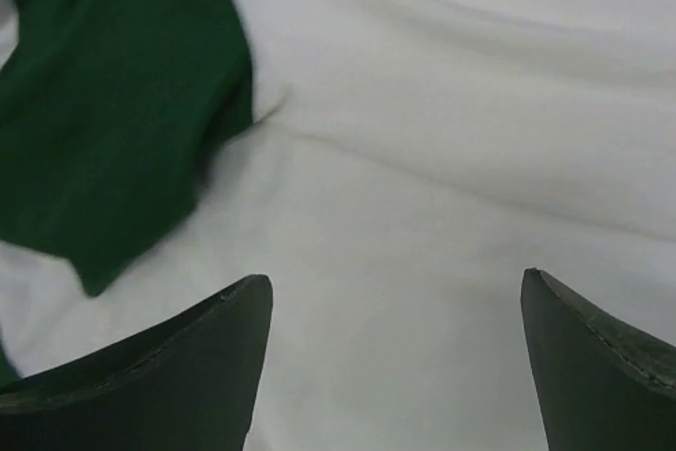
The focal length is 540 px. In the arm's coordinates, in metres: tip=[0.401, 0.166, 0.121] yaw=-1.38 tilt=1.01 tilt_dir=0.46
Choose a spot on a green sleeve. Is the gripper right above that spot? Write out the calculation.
Green sleeve: at (98, 88)
Where the gripper would land: (481, 276)
Error right in the image ≈ -0.200 m
Error up in the image ≈ 0.100 m
Image right, in the arm's axes = (cos(yaw), sin(yaw)) = (cos(-1.38), sin(-1.38)) = (0.190, -0.982)
Image up, in the arm's axes = (-sin(yaw), cos(yaw)) = (0.982, 0.190)
Move = error right · image right + error up · image up = -0.200 · (0.190, -0.982) + 0.100 · (0.982, 0.190) = (0.060, 0.215) m
Target = tip + move = (0.401, 0.166) + (0.060, 0.215) = (0.461, 0.381) m
Length of the move = √(0.060² + 0.215²) = 0.223 m
Lined up (within 0.02 m)? 0.223 ≥ 0.02, so no
